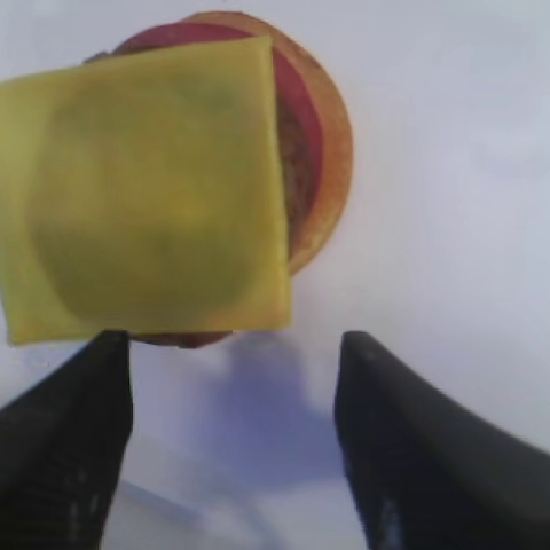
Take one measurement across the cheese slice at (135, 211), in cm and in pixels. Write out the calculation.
Physical size ≈ 8.1 cm
Edges: (122, 56), (146, 332)
Apparent size = √((146 − 122)² + (332 − 56)²) = 277 px
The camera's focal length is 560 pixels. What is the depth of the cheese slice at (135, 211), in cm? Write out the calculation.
Distance = focal length × physical size / apparent size = 560 × 8.1 / 277 = 16.4 cm
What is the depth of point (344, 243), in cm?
19.1
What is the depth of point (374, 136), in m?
0.185
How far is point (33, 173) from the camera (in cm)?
16.9
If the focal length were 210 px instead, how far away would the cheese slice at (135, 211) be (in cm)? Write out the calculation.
Distance = focal length × physical size / apparent size = 210 × 8.1 / 277 = 6.1 cm
